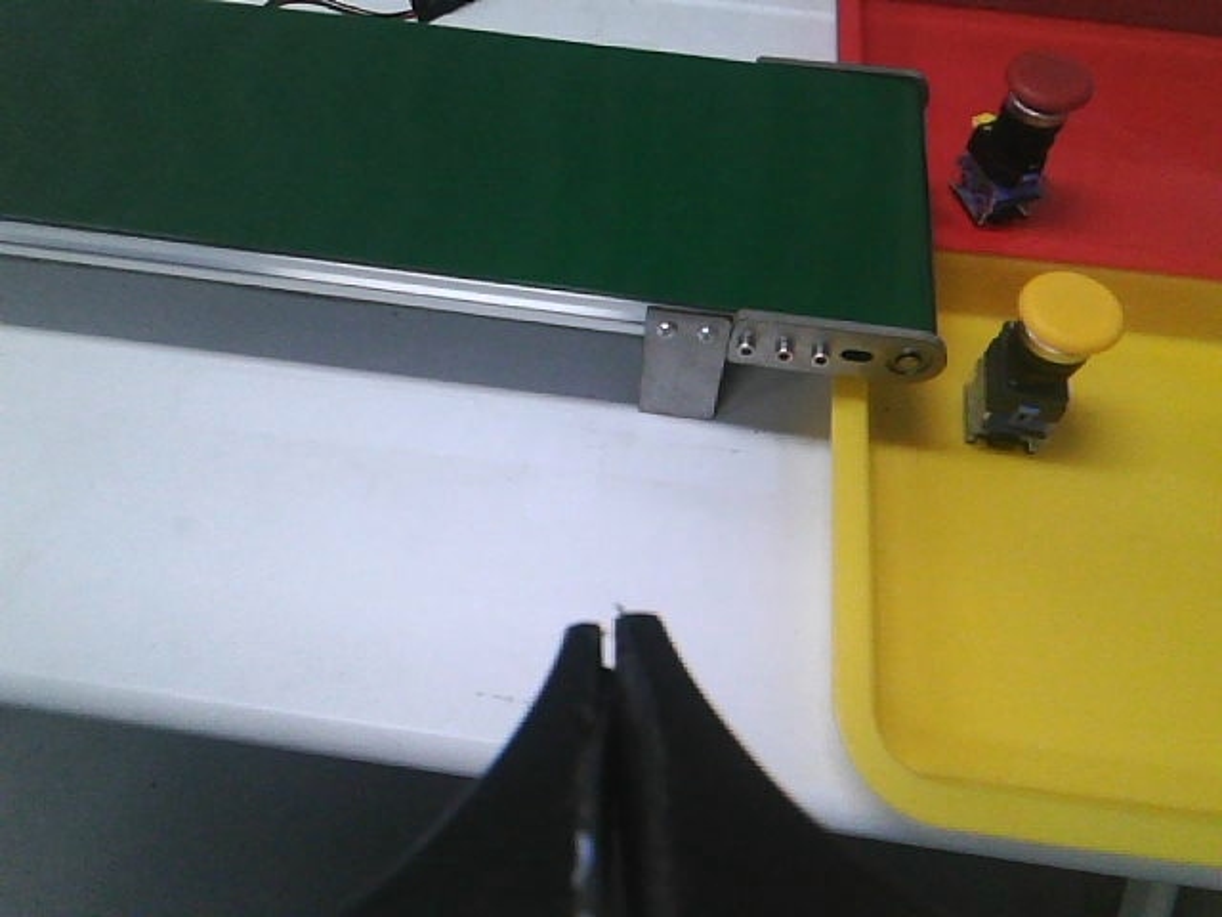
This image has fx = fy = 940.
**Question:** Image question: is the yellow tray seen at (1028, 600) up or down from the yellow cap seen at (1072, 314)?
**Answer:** down

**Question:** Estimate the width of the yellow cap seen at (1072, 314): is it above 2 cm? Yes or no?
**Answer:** yes

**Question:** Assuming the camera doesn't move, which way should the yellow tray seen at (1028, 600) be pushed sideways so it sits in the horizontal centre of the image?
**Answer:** left

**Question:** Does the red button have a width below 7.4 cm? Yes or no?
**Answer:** yes

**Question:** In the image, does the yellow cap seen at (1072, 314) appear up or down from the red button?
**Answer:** down

